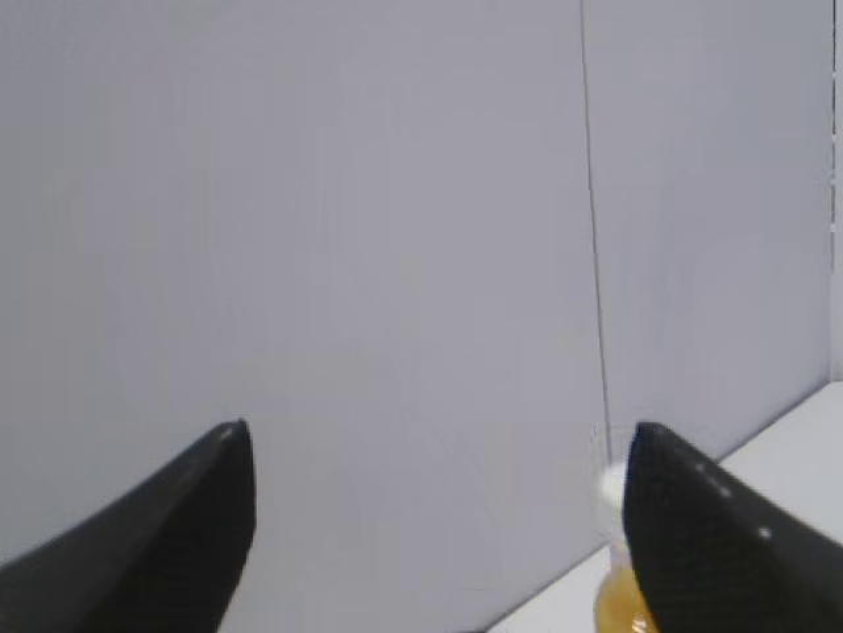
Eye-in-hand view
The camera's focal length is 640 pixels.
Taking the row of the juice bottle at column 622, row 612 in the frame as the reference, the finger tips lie above it.
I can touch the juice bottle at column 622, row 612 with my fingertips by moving 0.078 m right, 0.143 m down and 0.106 m forward.
